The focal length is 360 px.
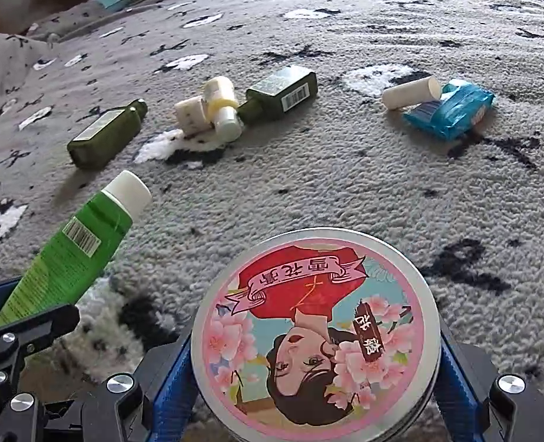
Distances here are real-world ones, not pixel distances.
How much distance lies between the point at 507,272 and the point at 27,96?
3.131 ft

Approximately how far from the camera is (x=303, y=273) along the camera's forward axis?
0.331ft

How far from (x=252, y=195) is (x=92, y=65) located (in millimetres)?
661

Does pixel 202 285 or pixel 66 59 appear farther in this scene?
pixel 66 59

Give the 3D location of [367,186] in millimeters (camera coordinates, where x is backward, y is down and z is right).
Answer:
(-234, -23, 63)

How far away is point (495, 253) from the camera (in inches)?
6.87

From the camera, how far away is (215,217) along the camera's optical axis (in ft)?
0.820

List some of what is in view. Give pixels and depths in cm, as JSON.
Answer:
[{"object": "pink flowered lid", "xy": [314, 336], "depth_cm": 8.7}]

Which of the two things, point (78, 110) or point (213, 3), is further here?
point (213, 3)

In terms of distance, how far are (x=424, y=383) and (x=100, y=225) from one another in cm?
19.2

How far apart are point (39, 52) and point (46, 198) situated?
0.922 metres

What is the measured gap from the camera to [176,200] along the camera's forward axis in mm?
276

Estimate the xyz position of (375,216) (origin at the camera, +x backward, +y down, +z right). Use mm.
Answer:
(-214, -3, 63)

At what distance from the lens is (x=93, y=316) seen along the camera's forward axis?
0.689ft

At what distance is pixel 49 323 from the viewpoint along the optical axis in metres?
0.163

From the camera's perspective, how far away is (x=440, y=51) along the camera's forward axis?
36.9cm

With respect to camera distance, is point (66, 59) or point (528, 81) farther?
point (66, 59)

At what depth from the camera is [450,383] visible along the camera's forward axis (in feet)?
0.251
